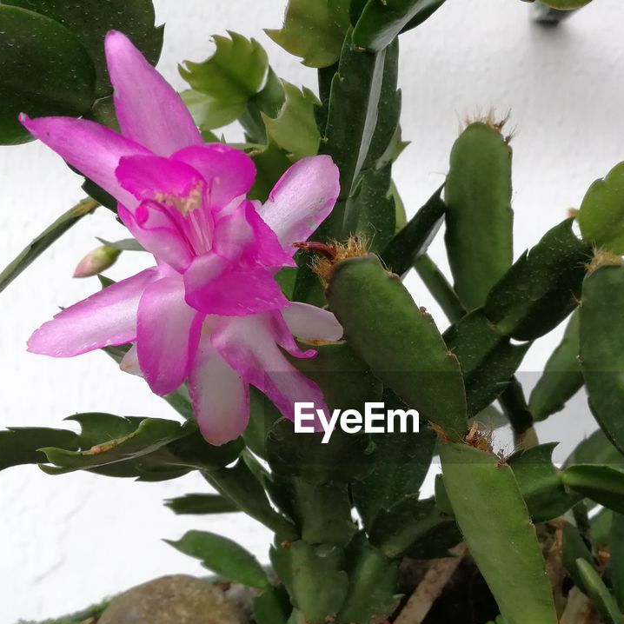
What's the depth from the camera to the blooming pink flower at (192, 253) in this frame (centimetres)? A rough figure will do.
19
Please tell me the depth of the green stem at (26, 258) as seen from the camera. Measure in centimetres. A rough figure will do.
24
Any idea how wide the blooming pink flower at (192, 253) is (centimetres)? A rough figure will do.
6
